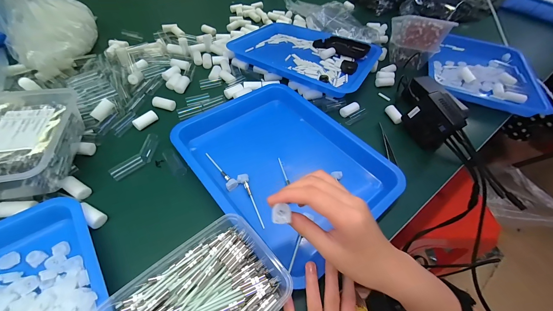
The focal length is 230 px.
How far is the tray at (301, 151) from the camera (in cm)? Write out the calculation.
Endpoints: (181, 121), (322, 274)
Real size ≈ 36.1 cm
Size in the image = √((322 - 181)² + (274 - 121)²) = 208 px
Distance = focal length × real size / size in the image = 230 × 36.1 / 208 = 39.9 cm
